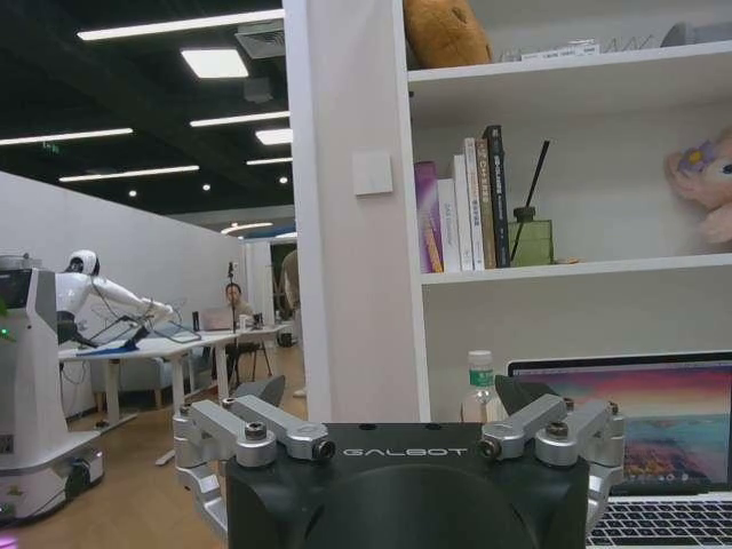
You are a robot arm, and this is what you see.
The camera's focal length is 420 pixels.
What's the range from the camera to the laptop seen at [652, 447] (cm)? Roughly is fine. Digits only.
61
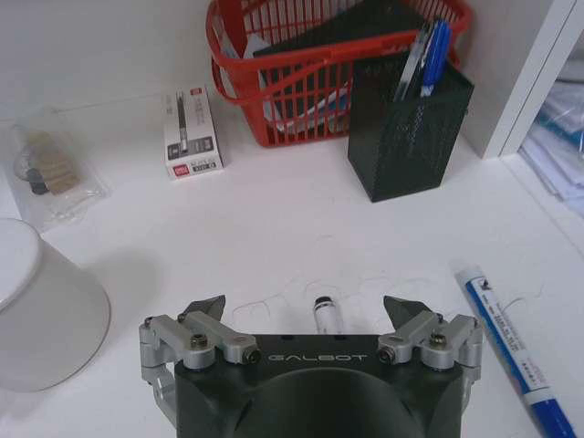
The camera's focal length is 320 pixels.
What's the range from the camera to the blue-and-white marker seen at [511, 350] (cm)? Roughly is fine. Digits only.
20
